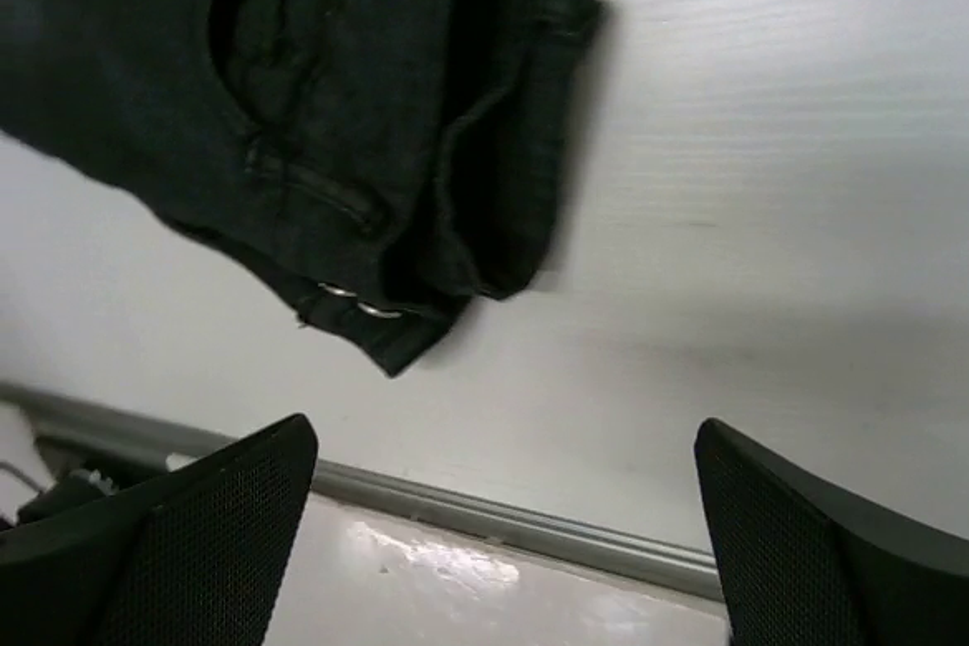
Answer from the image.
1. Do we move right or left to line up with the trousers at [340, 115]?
left
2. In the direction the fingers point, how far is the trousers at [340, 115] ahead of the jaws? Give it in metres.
0.122
